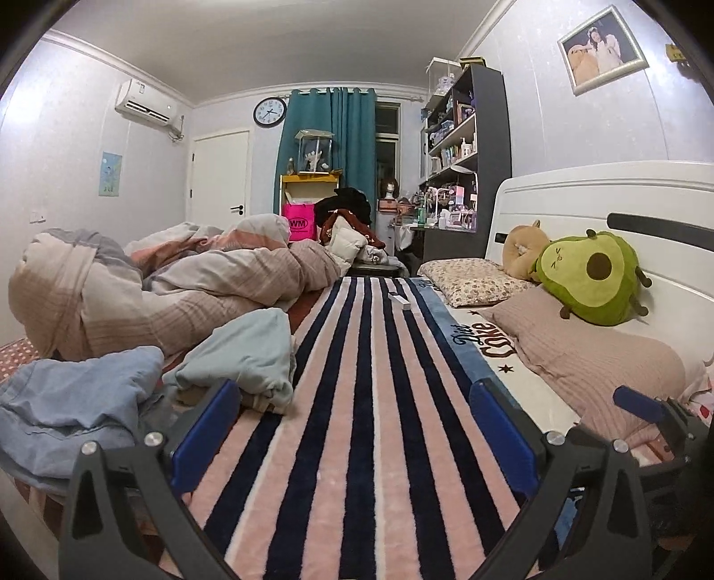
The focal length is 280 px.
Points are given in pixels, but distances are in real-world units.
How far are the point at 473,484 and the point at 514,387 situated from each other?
0.915 ft

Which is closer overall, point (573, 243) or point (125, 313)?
point (125, 313)

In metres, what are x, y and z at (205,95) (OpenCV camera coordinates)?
(-2.009, -2.749, 2.495)

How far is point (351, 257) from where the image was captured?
2.12m

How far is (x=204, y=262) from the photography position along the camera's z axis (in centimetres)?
69.5

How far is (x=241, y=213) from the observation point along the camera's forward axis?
3.14m

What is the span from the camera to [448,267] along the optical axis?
139.8 cm

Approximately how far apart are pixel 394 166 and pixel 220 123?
7.931 feet

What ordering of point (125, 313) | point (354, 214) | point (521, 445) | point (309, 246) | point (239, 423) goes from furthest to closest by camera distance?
1. point (354, 214)
2. point (309, 246)
3. point (125, 313)
4. point (239, 423)
5. point (521, 445)

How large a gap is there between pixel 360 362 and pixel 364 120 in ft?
10.23

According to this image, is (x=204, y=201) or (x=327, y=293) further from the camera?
(x=204, y=201)

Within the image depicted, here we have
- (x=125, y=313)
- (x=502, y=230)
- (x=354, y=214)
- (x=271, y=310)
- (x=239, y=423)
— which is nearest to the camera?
(x=239, y=423)

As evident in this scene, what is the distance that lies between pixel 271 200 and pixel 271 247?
2.47 m

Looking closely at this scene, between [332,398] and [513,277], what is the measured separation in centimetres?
99.4

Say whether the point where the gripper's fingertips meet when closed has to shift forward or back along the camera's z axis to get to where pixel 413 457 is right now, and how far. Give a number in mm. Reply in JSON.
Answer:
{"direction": "forward", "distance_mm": 183}

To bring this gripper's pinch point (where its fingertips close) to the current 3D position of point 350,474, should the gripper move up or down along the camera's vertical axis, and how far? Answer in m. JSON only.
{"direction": "down", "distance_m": 0.179}

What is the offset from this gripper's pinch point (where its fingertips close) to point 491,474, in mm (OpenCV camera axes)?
(176, 191, 138)

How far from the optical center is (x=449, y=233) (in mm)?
1566

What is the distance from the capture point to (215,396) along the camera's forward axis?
0.311ft

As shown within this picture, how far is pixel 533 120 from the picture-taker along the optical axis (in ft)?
3.58

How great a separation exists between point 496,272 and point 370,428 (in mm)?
1151

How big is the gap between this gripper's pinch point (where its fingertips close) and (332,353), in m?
0.51

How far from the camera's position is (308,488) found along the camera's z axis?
0.851 ft

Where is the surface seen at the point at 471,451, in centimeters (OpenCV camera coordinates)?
(16.4, 21.2, 31.6)

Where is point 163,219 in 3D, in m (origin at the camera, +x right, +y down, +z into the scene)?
(-2.355, -0.988, 2.667)

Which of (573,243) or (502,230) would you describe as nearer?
(573,243)

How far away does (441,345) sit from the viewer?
67.8cm
